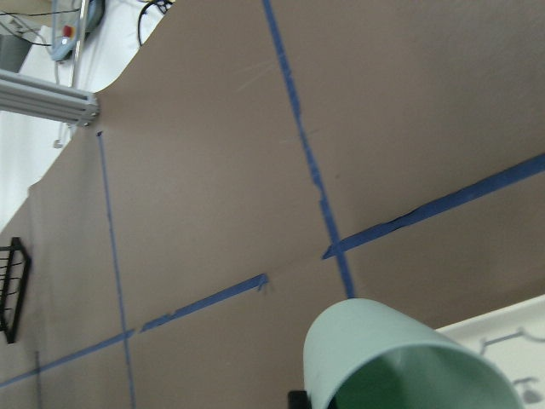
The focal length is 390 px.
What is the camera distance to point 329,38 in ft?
1.152

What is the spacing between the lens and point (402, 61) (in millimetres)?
302

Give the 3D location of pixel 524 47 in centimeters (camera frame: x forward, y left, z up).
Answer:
(24.6, -15.7, 9.8)

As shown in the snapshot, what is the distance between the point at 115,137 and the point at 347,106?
0.433 m

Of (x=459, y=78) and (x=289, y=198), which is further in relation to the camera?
(x=289, y=198)

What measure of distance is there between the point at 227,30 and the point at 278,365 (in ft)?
1.194

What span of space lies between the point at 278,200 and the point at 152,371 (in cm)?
30.7

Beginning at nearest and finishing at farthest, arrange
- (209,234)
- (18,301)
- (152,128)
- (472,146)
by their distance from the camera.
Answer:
1. (472,146)
2. (209,234)
3. (152,128)
4. (18,301)

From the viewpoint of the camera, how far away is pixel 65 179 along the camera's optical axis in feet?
2.524

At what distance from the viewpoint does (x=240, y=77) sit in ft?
1.411

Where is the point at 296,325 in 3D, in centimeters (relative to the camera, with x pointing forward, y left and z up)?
(35.6, -2.1, -11.1)

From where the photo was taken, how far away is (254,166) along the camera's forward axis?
407 mm

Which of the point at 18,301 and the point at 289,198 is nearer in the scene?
the point at 289,198

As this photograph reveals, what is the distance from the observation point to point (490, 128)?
257 mm

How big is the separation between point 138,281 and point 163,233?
0.093 meters

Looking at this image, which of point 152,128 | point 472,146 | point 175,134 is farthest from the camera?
point 152,128

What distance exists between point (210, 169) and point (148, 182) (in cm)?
13.8

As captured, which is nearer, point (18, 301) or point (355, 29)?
point (355, 29)

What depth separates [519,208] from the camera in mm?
243

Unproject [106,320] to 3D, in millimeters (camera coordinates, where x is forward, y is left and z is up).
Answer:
(616, 262, -184)

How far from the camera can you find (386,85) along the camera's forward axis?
0.310m

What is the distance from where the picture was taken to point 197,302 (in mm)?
460

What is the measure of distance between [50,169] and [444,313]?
2.693 feet
